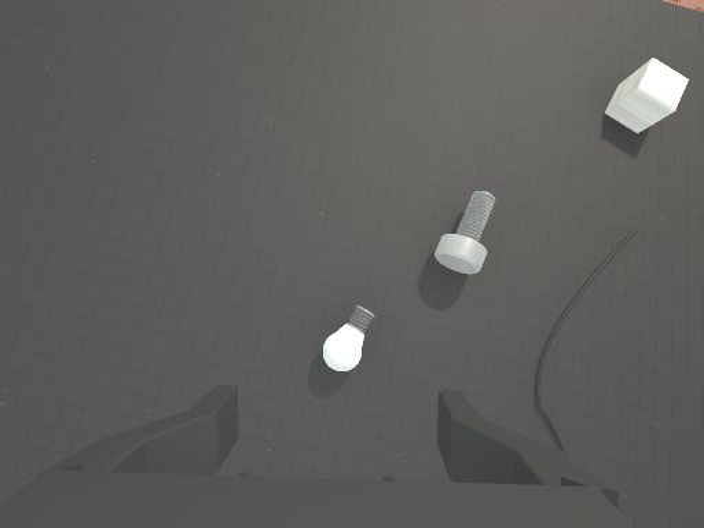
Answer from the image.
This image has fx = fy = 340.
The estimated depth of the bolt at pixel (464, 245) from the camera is 10.3 inches.
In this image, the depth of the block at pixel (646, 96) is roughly 12.2 inches.
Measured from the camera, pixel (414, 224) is 11.8 inches away.
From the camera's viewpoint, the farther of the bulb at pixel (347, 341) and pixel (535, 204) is pixel (535, 204).
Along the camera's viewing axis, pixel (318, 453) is 10.2 inches out.
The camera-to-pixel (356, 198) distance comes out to 11.8 inches.
